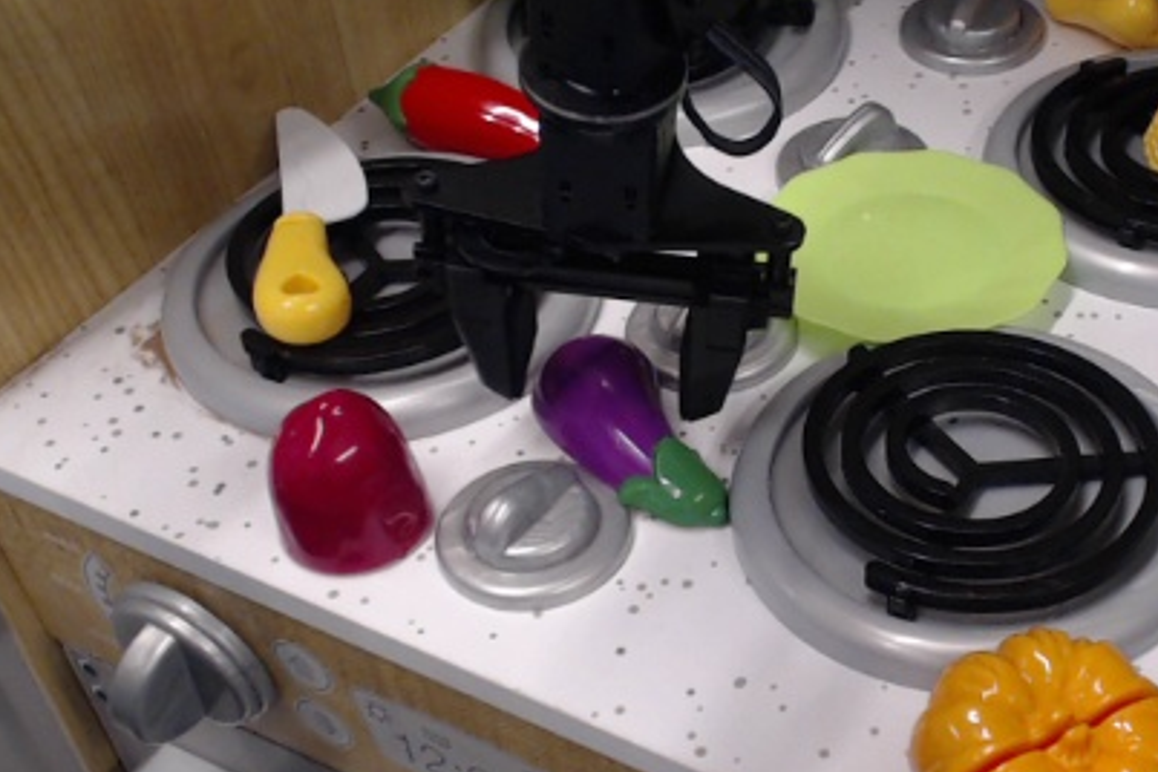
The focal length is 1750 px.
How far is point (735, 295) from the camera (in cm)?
46.0
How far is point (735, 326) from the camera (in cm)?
46.3
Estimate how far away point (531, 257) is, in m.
0.466
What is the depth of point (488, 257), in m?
0.459
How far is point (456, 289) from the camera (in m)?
0.461
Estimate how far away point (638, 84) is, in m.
0.408
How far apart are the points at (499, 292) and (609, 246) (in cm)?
3.5
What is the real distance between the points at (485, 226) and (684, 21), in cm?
9.4
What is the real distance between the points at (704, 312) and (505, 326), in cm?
5.5
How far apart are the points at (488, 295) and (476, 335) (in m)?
0.017
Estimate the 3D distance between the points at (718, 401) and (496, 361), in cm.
6.2
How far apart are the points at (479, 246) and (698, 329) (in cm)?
6.1
